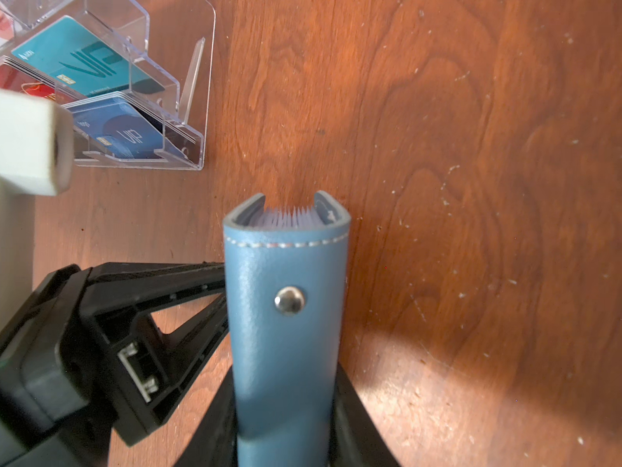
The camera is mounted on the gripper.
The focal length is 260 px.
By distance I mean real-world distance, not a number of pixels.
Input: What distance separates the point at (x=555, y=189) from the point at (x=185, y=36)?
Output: Approximately 23.2 cm
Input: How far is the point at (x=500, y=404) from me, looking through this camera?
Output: Approximately 11.2 cm
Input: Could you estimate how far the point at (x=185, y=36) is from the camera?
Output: Approximately 18.3 cm
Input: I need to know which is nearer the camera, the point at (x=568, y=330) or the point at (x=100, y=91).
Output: The point at (x=568, y=330)
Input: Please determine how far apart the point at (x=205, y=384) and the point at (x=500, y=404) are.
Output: Approximately 16.9 cm
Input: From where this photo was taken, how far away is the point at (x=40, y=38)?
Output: Approximately 12.8 cm
